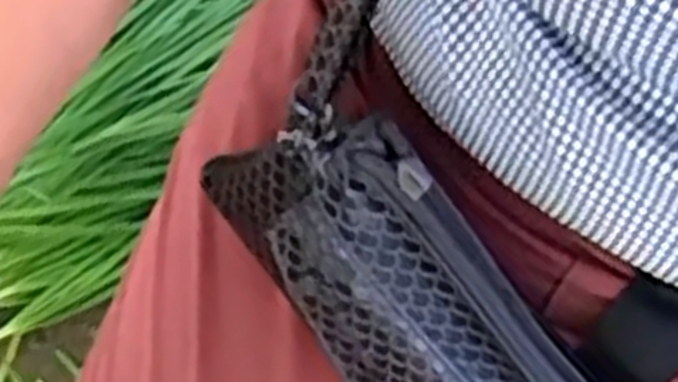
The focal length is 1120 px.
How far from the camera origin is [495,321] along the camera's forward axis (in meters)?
0.34

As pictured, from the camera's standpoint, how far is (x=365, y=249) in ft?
1.08

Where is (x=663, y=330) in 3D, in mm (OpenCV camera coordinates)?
(106, 45, 358)

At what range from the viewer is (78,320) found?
86.5 cm

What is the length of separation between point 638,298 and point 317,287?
0.348ft

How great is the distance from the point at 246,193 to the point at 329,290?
0.05 meters

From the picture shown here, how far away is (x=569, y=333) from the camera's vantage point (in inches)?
14.94

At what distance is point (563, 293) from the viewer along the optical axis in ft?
1.23

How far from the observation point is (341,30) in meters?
0.30

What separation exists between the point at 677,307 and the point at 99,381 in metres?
0.22

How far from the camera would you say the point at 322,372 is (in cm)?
41.4

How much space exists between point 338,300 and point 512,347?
0.06 metres

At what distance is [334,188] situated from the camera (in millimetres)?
321

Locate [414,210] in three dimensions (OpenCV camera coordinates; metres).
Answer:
(0.022, 0.006, 0.317)

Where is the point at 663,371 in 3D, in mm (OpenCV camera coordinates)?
(108, 60, 367)

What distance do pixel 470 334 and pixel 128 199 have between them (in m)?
0.56

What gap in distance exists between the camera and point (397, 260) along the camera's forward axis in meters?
0.33

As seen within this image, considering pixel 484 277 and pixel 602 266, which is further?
pixel 602 266
